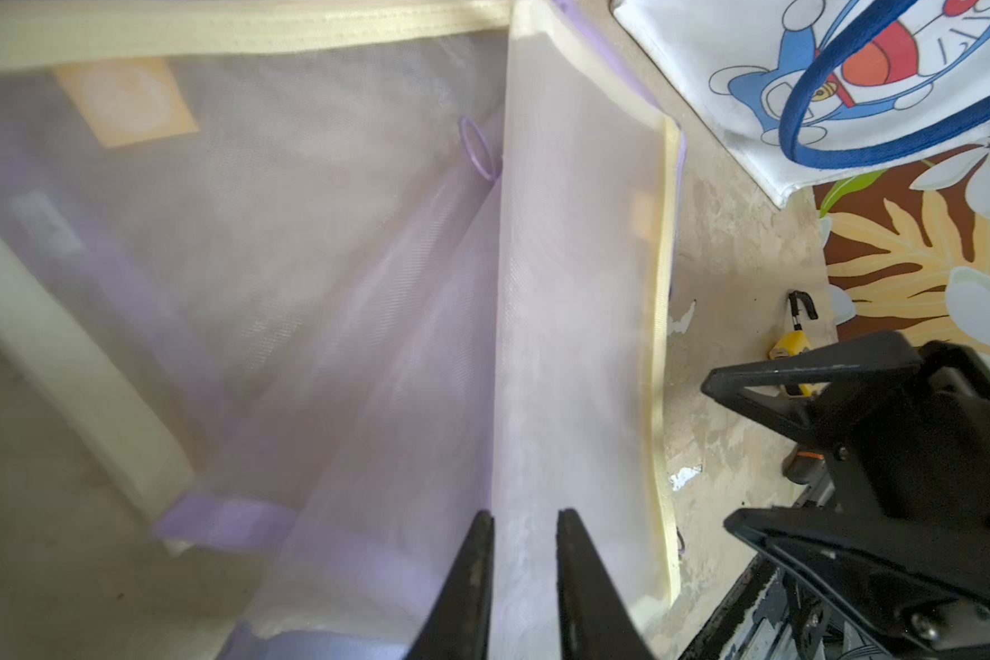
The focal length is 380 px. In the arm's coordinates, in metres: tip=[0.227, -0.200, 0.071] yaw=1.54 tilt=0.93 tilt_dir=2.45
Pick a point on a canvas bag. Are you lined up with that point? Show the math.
Canvas bag: at (929, 70)
Going straight down, the gripper lands at: (427, 493)
Offset right in the image ≈ 0.308 m
Offset up in the image ≈ 0.253 m
Image right, in the arm's axes = (cos(yaw), sin(yaw)) = (cos(1.54), sin(1.54)) = (0.031, 1.000)
Image up, in the arm's axes = (-sin(yaw), cos(yaw)) = (-1.000, 0.031)
Move = offset right * image right + offset up * image up = 0.308 * (0.031, 1.000) + 0.253 * (-1.000, 0.031) = (-0.243, 0.316) m
Target = tip + move = (0.227, -0.200) + (-0.243, 0.316) = (-0.016, 0.116) m
Distance to move = sqrt((-0.243)^2 + 0.316^2) = 0.399 m
Lined up (within 0.02 m)? 0.399 >= 0.02, so no
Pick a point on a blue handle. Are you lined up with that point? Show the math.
Blue handle: at (967, 121)
Going straight down, the gripper lands at: (427, 493)
Offset right in the image ≈ 0.337 m
Offset up in the image ≈ 0.220 m
Image right, in the arm's axes = (cos(yaw), sin(yaw)) = (cos(1.54), sin(1.54)) = (0.031, 1.000)
Image up, in the arm's axes = (-sin(yaw), cos(yaw)) = (-1.000, 0.031)
Move = offset right * image right + offset up * image up = 0.337 * (0.031, 1.000) + 0.220 * (-1.000, 0.031) = (-0.210, 0.344) m
Target = tip + move = (0.227, -0.200) + (-0.210, 0.344) = (0.017, 0.144) m
Distance to move = sqrt((-0.210)^2 + 0.344^2) = 0.403 m
Lined up (within 0.02 m)? 0.403 >= 0.02, so no
